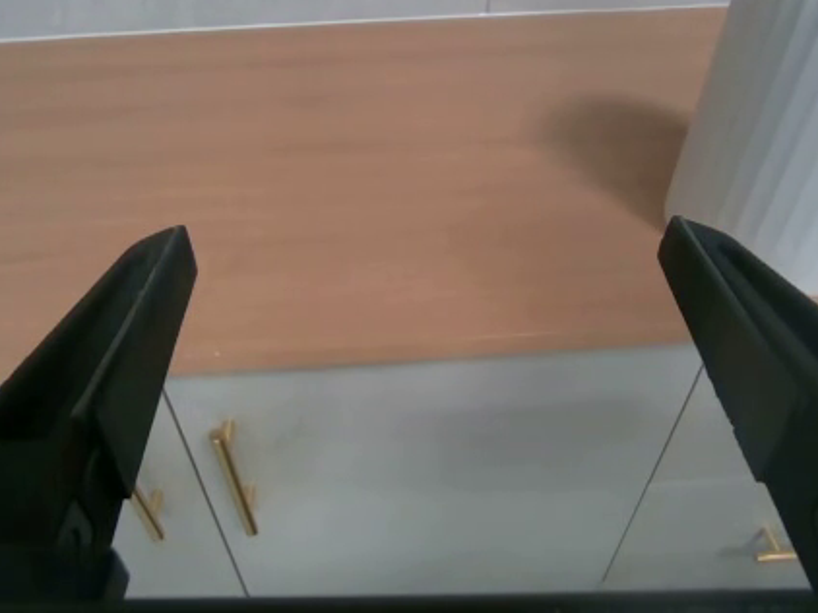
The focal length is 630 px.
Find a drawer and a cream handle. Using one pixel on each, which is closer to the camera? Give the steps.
Drawer: at (448, 476), depth ≈ 53.2 cm
Cream handle: at (223, 435), depth ≈ 44.2 cm
Compare the depths: 44.2 < 53.2
Answer: cream handle
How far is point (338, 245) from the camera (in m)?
0.46
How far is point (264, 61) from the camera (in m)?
0.74
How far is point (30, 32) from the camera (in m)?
0.80
